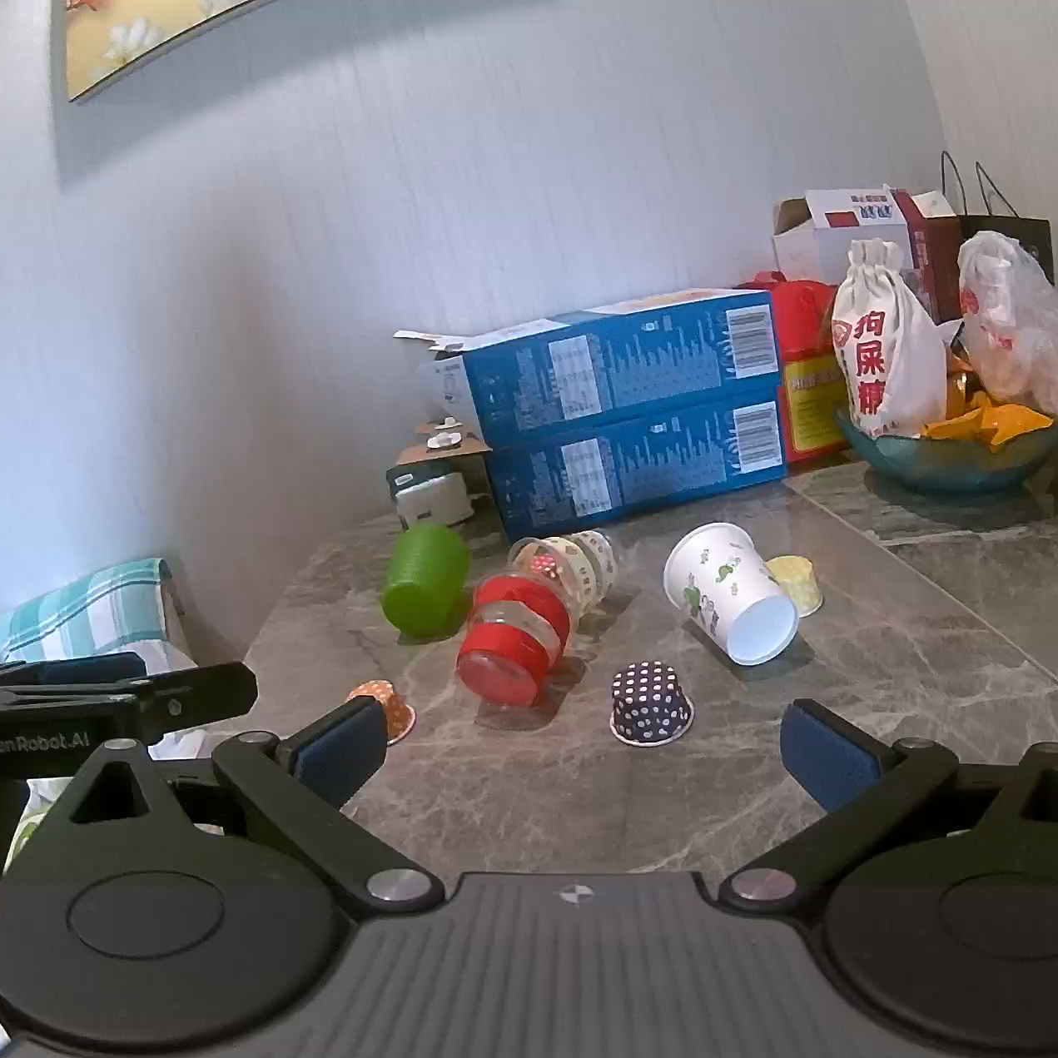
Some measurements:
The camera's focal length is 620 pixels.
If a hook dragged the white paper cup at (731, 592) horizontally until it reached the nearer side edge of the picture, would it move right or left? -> right
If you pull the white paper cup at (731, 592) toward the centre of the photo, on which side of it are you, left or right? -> left
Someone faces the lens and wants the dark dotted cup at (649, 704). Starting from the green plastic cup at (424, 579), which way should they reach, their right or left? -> left
